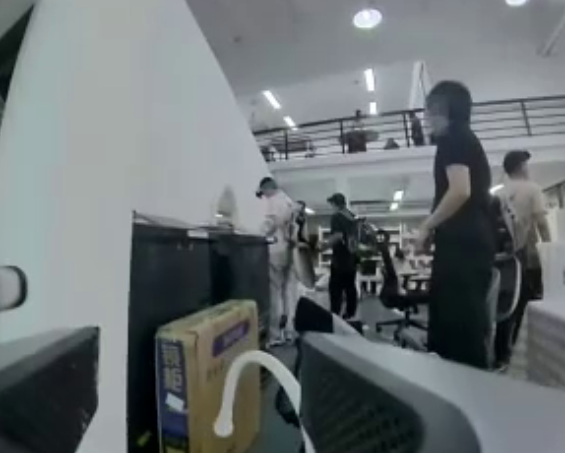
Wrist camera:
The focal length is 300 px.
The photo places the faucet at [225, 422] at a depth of 430 mm.
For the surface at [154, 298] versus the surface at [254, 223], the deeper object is the surface at [254, 223].
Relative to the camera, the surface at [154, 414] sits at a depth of 954 mm.
